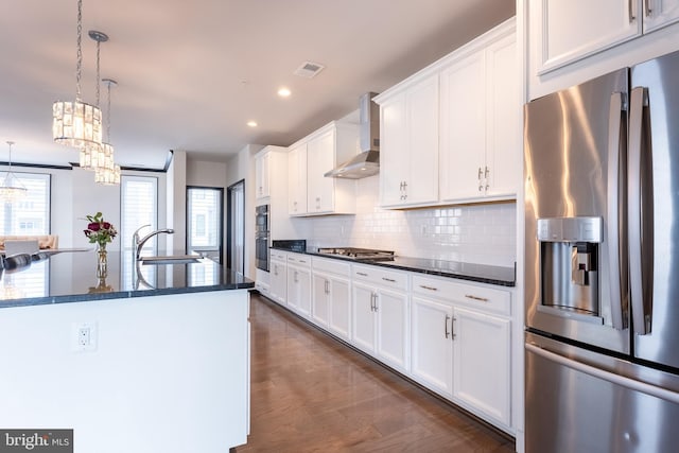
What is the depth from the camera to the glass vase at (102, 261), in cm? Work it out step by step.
Opposite edges: (102, 244), (102, 279)
Real size across the view ≈ 21.4 cm
Apparent size = 279 − 244 = 35 px
Focal length ≈ 360 px
Depth = focal length × real size / apparent size = 360 × 21.4 / 35 = 220.1 cm
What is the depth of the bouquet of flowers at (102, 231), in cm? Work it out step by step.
Opposite edges: (86, 215), (111, 242)
Real size across the view ≈ 25.6 cm
Apparent size = √((111 − 86)² + (242 − 215)²) = 37 px
Depth = focal length × real size / apparent size = 360 × 25.6 / 37 = 249.1 cm
